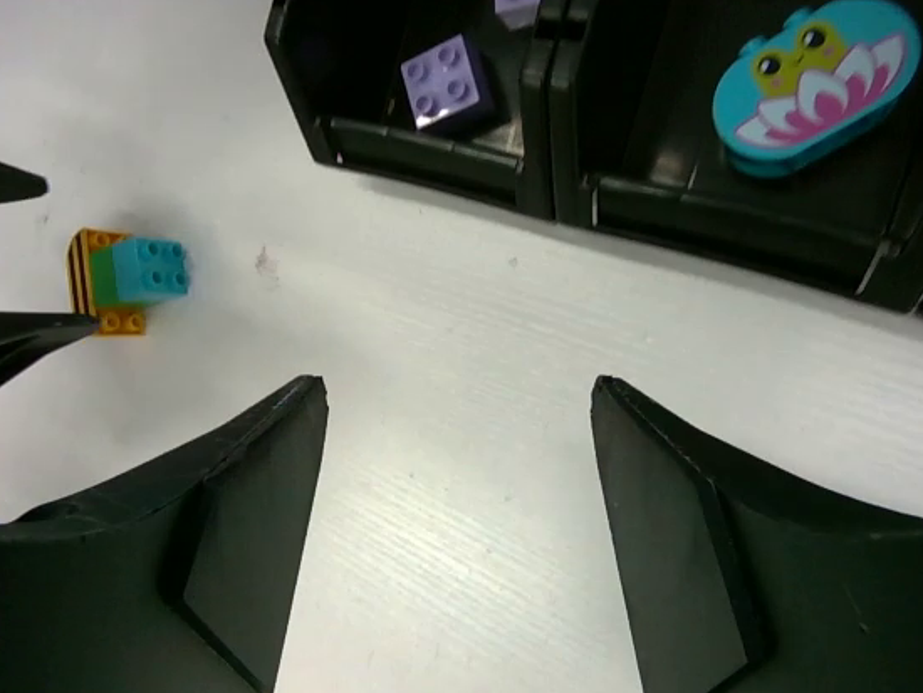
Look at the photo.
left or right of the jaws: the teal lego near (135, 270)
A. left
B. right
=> A
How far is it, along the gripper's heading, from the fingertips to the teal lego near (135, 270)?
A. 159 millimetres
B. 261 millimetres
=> A
